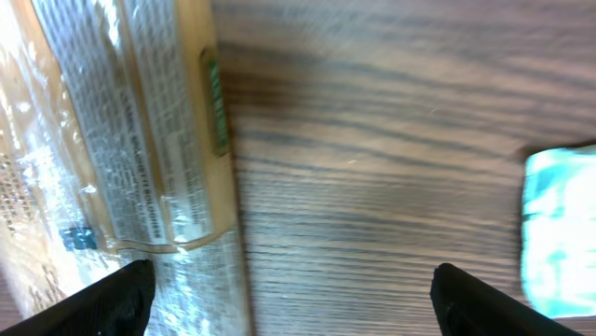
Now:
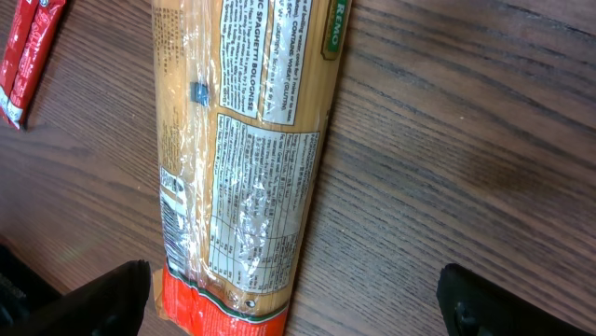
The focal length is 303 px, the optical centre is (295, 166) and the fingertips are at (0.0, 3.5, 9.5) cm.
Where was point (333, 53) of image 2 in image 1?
[223, 148]
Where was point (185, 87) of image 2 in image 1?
[52, 238]
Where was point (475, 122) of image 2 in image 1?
[363, 162]
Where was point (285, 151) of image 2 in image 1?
[211, 261]
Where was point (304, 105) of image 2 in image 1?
[215, 208]
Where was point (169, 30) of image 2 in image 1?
[2, 180]
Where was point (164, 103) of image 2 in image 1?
[22, 267]
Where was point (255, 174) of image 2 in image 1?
[185, 300]
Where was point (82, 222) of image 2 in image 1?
out of view
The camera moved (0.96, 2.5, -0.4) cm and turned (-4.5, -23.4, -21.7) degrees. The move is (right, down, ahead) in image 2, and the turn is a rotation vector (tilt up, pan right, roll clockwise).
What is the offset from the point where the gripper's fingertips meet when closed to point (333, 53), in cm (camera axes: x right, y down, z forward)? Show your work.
Match in image 1: (223, 148)
Lens distortion: small
With the camera's turn undone = (223, 148) rotated by (4.5, 23.4, 21.7) degrees = (362, 122)
Parallax in y = 122 − 53 = 69 px
Pixels from centre = 122 − 166 = -44 px
Depth = (focal length × move down − pixels from centre × move ahead) ÷ parallax = (303 × 2.5 − (-44) × (-0.4)) ÷ 69 = (757.5 − 17.6) ÷ 69 = 739.9 ÷ 69 = 10.7 cm
Right of the camera = (x − centre x) × depth ÷ focal length = (333 − 295) × 10.7 ÷ 303 = 1.3 cm
Down from the camera = (y − centre y) × depth ÷ focal length = (53 − 166) × 10.7 ÷ 303 = -4.0 cm
Offset = (right, down, depth) − fingertips = (1.3, -4.0, 10.7) − (0.0, 3.5, 9.5) = (1.3, -7.5, 1.2) cm
If I closed now, would that point be between the fingertips? no
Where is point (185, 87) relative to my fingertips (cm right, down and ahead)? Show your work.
Match in image 1: (52, 238)
Lens distortion: small
With the camera's turn undone = (52, 238) rotated by (4.5, 23.4, 21.7) degrees = (208, 147)
Parallax in y = 147 − 87 = 60 px
Pixels from centre = 147 − 166 = -19 px
Depth = (focal length × move down − pixels from centre × move ahead) ÷ parallax = (303 × 2.5 − (-19) × (-0.4)) ÷ 60 = (757.5 − 7.6) ÷ 60 = 749.9 ÷ 60 = 12.5 cm
Right of the camera = (x − centre x) × depth ÷ focal length = (185 − 295) × 12.5 ÷ 303 = -4.5 cm
Down from the camera = (y − centre y) × depth ÷ focal length = (87 − 166) × 12.5 ÷ 303 = -3.3 cm
Offset = (right, down, depth) − fingertips = (-4.5, -3.3, 12.5) − (0.0, 3.5, 9.5) = (-4.5, -6.8, 3.0) cm
If I closed now, would that point be between the fingertips? no
